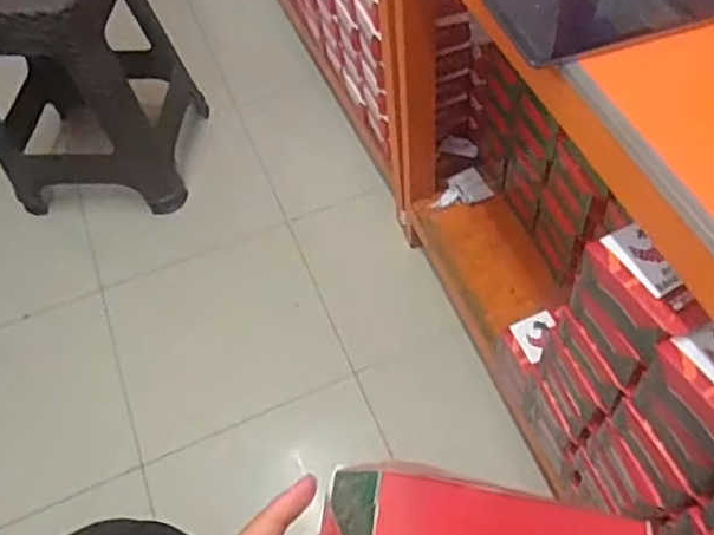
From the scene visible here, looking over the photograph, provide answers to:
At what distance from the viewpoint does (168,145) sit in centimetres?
152.8

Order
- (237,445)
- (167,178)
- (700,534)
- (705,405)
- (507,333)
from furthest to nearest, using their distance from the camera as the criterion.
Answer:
(167,178) > (237,445) > (507,333) > (700,534) > (705,405)

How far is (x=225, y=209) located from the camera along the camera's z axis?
1.532m

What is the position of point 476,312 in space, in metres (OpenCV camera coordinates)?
(0.210, 0.078, 1.145)

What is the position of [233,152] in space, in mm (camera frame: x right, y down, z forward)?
(-281, -269, 1601)

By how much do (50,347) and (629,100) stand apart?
1270 millimetres

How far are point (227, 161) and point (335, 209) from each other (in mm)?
286

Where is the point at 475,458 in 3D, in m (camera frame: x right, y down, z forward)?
(0.211, 0.336, 1.169)

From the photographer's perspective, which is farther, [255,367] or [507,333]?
[255,367]

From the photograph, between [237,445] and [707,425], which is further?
[237,445]

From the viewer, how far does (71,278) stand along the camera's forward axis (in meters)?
1.492

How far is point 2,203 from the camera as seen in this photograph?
60.96 inches

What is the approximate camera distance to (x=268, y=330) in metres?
1.381

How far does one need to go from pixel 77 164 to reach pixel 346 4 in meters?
0.718

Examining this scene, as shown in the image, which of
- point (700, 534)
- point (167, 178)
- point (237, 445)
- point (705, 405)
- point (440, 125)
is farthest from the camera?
point (167, 178)

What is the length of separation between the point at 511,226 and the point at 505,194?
71 millimetres

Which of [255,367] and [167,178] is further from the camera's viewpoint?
[167,178]

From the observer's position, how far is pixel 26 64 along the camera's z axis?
1.571 meters

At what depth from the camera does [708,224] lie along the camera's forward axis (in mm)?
460

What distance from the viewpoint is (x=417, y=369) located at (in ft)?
4.155

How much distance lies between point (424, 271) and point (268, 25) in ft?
3.633

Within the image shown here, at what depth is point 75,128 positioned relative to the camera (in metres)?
1.735

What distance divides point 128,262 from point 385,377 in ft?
2.028
